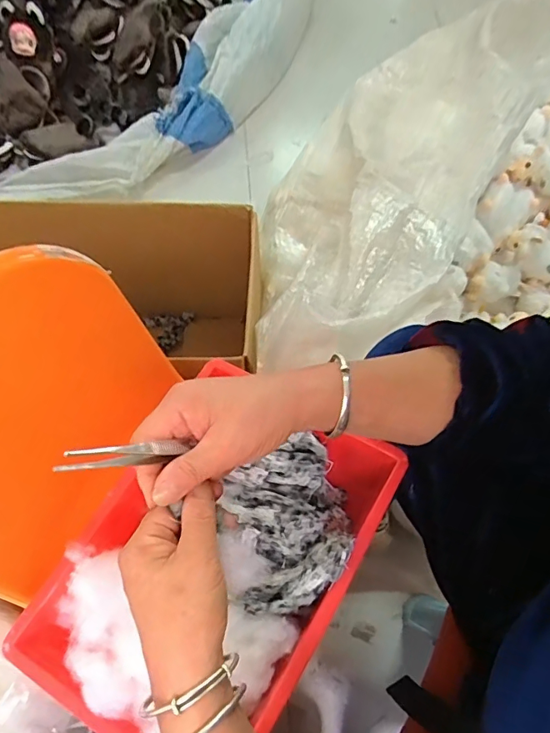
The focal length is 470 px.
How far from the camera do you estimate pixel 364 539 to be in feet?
1.37

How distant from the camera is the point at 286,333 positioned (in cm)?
60.3

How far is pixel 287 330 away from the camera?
0.60 m

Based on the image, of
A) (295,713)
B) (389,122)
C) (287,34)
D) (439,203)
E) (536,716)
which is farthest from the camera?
(287,34)

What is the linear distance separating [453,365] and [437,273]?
1.242 ft

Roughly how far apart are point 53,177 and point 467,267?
0.92 m

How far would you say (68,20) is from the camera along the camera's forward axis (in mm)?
1246

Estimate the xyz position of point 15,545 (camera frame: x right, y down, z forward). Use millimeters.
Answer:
(-251, 179, 404)

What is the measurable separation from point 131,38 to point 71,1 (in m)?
0.14

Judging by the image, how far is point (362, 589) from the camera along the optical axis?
78.7 cm

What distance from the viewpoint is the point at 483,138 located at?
2.890 ft

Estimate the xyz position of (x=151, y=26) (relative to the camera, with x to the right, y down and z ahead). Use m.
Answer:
(-0.293, -0.726, 1.243)

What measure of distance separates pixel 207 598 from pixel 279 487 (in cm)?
22.4

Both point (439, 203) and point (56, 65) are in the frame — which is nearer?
point (439, 203)

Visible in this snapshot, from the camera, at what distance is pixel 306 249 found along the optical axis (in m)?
0.90

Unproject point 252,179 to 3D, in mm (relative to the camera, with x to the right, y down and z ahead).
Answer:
(-64, -419, 1282)

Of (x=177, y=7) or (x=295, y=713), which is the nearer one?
(x=295, y=713)

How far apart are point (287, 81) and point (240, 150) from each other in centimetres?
28.0

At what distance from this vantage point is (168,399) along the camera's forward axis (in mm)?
303

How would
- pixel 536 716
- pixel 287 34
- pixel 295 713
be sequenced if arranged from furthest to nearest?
pixel 287 34, pixel 295 713, pixel 536 716

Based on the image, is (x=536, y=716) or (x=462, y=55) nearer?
(x=536, y=716)

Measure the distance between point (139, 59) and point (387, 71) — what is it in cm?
59.4

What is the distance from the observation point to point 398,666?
0.70 m
